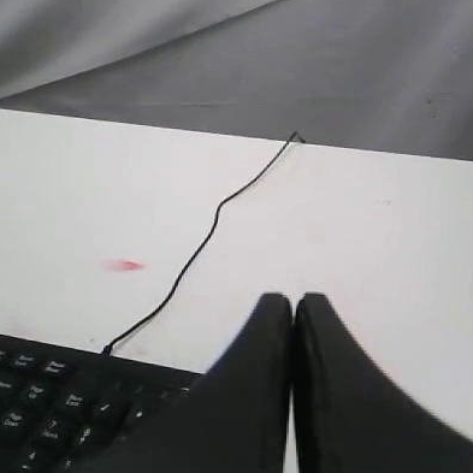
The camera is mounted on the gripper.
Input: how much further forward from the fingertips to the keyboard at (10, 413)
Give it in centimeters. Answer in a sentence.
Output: Measured along the approach axis, the fingertips are short of the keyboard at (10, 413) by 14.9 centimeters.
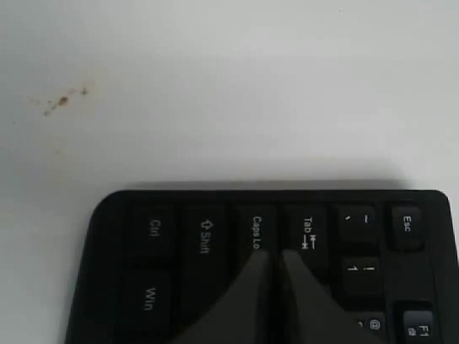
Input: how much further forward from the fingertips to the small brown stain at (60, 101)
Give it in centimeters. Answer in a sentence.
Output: Measured along the approach axis, the fingertips are short of the small brown stain at (60, 101) by 8.7 centimeters.
